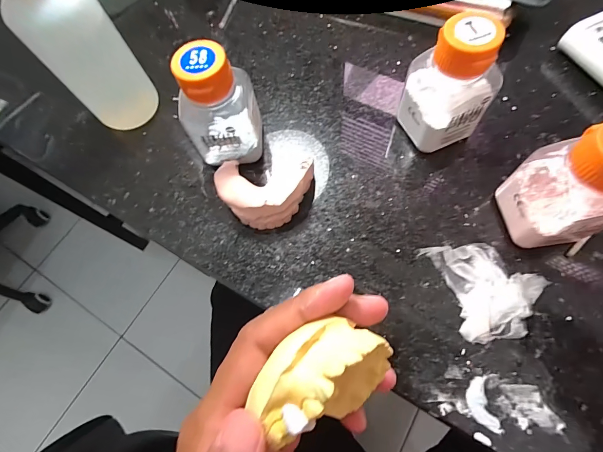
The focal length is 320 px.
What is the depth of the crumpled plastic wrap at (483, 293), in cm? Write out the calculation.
Opposite edges: (418, 250), (527, 333)
True span ≈ 7.7 cm
Apparent span = sqrt((527 - 418)^2 + (333 - 250)^2) = 137 px
Distance = focal length * true span / apparent span = 320 * 7.7 / 137 = 18.0 cm
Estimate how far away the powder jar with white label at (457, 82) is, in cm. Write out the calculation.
Opposite edges: (493, 15), (413, 143)
True span ≈ 9.0 cm
Apparent span = sqrt((493 - 413)^2 + (143 - 15)^2) = 151 px
Distance = focal length * true span / apparent span = 320 * 9.0 / 151 = 19.1 cm
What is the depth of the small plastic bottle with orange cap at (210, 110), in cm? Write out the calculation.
Opposite edges: (198, 39), (219, 165)
True span ≈ 7.9 cm
Apparent span = sqrt((219 - 198)^2 + (165 - 39)^2) = 128 px
Distance = focal length * true span / apparent span = 320 * 7.9 / 128 = 19.8 cm
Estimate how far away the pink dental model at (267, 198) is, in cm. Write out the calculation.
Opposite edges: (213, 179), (313, 179)
True span ≈ 6.3 cm
Apparent span = 313 - 213 = 100 px
Distance = focal length * true span / apparent span = 320 * 6.3 / 100 = 20.2 cm
